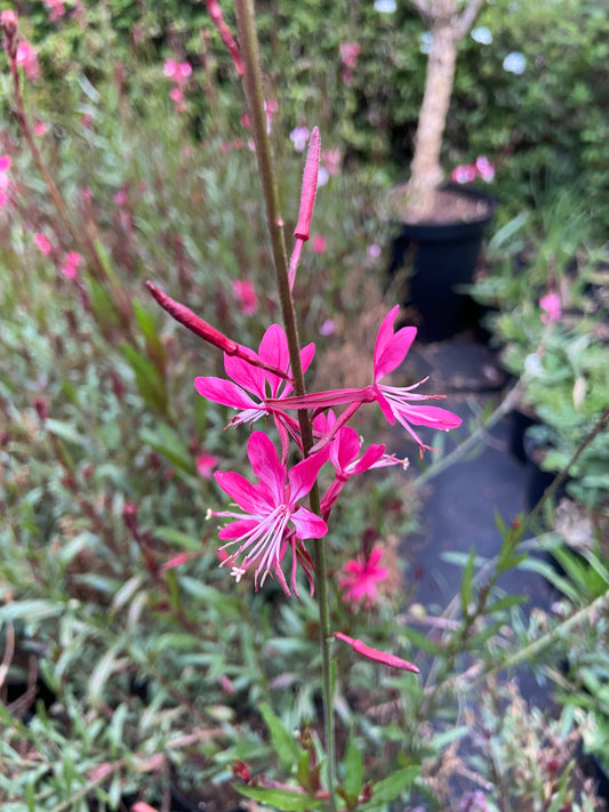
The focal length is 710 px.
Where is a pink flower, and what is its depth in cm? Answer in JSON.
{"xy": [382, 392], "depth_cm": 13.9}
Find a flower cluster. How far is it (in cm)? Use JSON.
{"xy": [312, 439], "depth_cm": 13.4}
